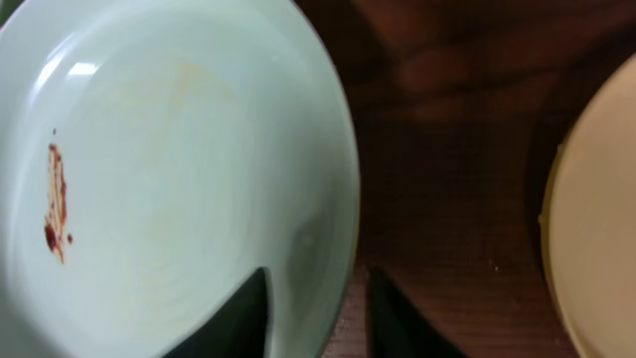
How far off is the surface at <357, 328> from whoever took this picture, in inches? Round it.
6 inches

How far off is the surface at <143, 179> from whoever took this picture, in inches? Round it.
6 inches

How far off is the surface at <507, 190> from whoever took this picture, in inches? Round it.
6 inches

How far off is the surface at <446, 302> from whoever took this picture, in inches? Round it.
5 inches

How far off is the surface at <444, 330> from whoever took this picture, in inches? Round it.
5 inches

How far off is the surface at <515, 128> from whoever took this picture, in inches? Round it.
6 inches

